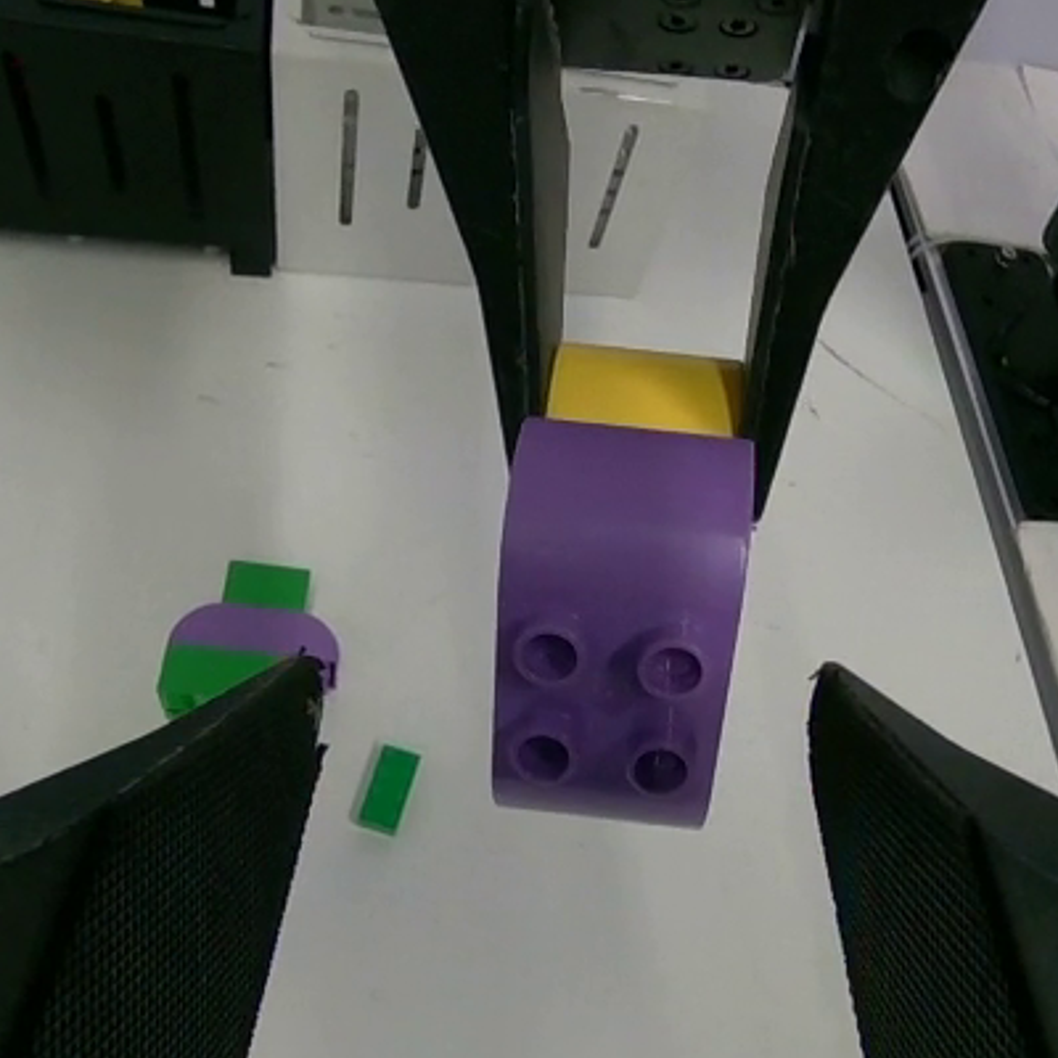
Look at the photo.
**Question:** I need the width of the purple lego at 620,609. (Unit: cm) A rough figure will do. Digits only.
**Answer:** 3

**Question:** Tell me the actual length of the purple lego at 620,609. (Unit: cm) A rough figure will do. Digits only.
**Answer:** 6

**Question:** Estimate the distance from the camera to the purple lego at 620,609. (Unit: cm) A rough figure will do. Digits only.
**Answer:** 13

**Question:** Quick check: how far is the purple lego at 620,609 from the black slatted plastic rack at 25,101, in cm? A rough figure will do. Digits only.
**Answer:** 42

